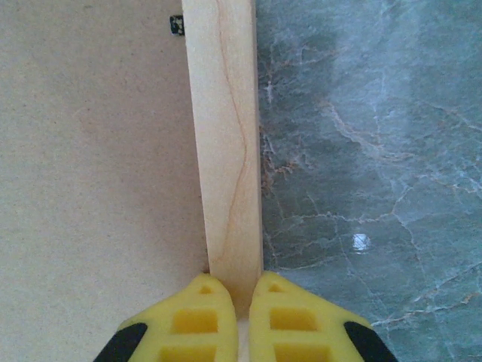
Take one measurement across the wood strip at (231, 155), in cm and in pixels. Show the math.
Real span ≈ 1.6 cm
Opposite edges: (198, 158), (258, 153)
Span in the image = √((258 − 198)² + (158 − 153)²) = 60 px
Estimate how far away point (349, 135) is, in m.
0.083
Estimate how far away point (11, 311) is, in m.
0.123
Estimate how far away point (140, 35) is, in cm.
8.1
